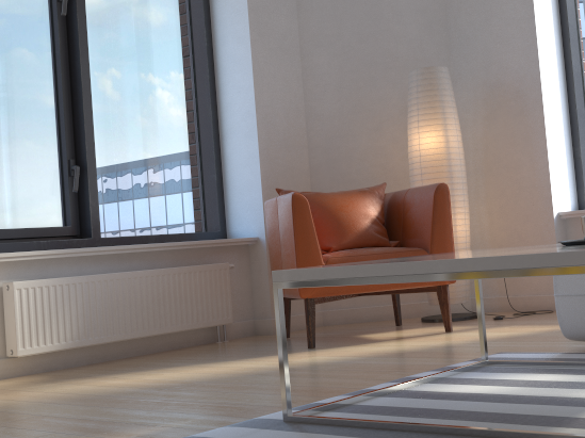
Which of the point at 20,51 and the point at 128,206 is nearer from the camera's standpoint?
the point at 20,51

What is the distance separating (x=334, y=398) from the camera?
3.09m

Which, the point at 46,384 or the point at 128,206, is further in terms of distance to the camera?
the point at 128,206

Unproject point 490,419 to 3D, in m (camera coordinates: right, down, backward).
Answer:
(0.52, 0.53, -2.48)

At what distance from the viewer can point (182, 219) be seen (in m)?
5.95

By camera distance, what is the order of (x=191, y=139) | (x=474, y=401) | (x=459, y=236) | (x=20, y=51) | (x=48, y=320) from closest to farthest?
(x=474, y=401) → (x=48, y=320) → (x=20, y=51) → (x=459, y=236) → (x=191, y=139)

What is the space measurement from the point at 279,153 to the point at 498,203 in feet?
4.69

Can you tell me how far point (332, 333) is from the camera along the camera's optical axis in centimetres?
555

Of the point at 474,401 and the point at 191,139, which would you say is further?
the point at 191,139

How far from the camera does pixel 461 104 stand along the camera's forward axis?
6144 mm

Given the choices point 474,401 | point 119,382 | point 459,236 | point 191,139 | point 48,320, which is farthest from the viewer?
point 191,139

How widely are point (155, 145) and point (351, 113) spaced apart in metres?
1.29

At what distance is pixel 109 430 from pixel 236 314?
9.32ft

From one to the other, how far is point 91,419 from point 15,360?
1652mm

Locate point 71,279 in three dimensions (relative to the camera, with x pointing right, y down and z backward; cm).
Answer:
(-110, 30, -484)

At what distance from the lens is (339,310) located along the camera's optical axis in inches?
240

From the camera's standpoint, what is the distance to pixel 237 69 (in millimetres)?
5929

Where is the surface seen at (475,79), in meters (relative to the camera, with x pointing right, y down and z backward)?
(1.19, -0.91, -6.06)

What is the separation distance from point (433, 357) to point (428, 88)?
2199 millimetres

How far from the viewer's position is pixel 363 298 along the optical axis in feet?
20.1

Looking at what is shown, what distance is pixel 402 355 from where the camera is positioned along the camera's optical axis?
13.6 ft

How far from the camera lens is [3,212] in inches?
200

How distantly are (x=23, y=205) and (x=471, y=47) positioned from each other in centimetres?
295
